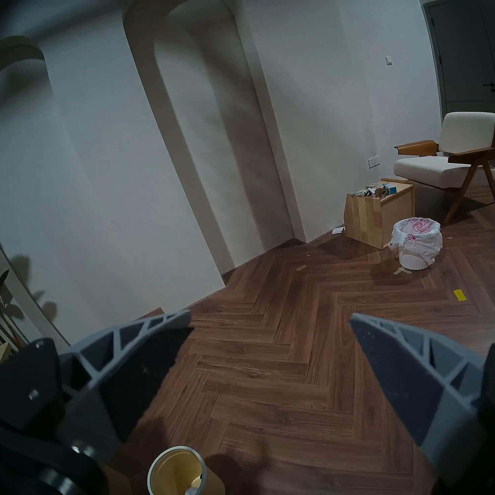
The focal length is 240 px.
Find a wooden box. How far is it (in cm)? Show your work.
Location: (370, 217)
Endpoints: (344, 210), (413, 216)
Size in the image = sqrt((413 - 344)^2 + (216 - 210)^2) = 69 px
Physical size: about 51.5 cm
Distance from the camera = focal length * physical size / size in the image = 240 * 51.5 / 69 = 179.1 cm
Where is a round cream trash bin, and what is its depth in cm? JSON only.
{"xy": [179, 471], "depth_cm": 71.8}
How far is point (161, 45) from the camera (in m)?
1.370
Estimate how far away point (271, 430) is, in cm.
89.4
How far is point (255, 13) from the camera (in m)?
1.392
